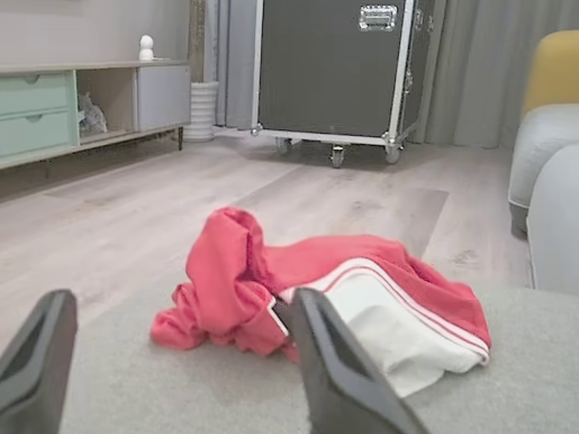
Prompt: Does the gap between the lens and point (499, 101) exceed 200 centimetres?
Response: yes

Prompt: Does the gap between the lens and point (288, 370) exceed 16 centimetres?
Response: yes

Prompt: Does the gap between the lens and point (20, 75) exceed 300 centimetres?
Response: no

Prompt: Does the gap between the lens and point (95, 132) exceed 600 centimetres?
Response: no

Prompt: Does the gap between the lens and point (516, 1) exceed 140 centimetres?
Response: yes

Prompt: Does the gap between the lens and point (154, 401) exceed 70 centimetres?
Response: no

